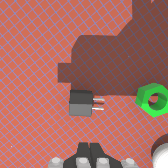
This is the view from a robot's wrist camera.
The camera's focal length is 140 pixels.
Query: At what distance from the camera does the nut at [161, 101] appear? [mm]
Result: The camera is 207mm from the nut at [161, 101].
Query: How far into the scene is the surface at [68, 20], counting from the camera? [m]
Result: I'd estimate 0.191m.
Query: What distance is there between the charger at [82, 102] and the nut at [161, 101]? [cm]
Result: Close to 11.1cm.
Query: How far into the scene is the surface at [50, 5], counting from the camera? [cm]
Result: Close to 18.6cm.
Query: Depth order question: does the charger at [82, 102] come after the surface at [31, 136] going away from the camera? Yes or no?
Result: No.
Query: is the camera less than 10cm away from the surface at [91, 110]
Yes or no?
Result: No.
